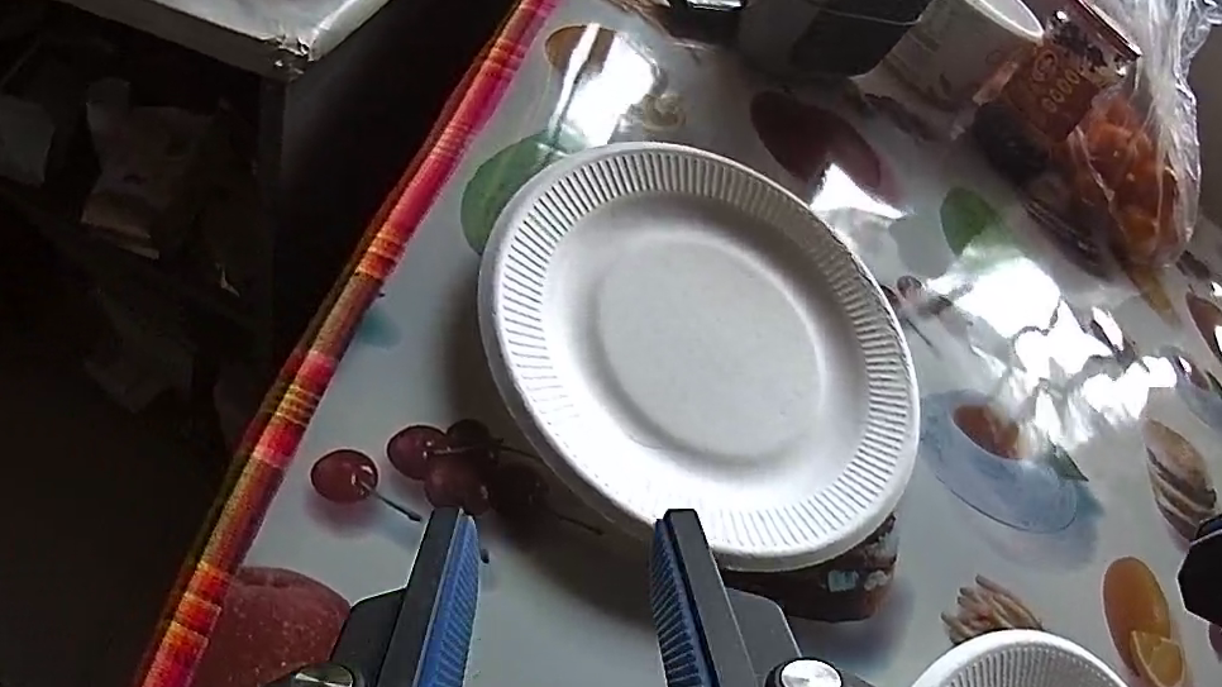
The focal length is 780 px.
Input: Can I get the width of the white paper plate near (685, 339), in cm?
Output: My estimate is 17.2 centimeters.
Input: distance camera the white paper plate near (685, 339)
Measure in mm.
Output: Estimated at 277 millimeters.
